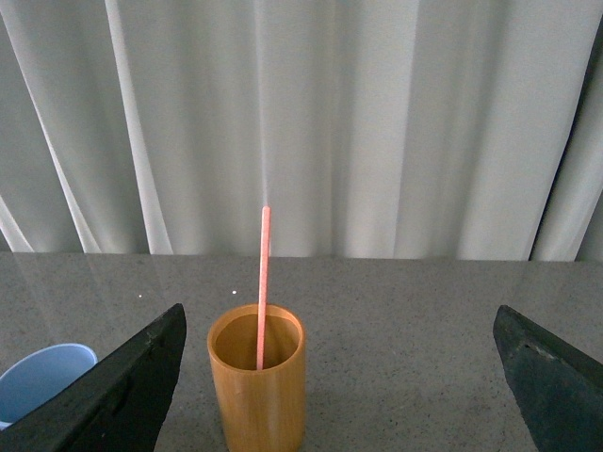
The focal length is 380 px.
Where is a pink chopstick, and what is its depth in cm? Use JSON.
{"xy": [265, 247], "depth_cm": 33.6}
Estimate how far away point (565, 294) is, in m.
0.553
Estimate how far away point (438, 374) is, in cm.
43.0
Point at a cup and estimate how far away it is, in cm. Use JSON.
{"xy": [262, 402], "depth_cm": 29.5}
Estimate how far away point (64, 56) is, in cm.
49.7
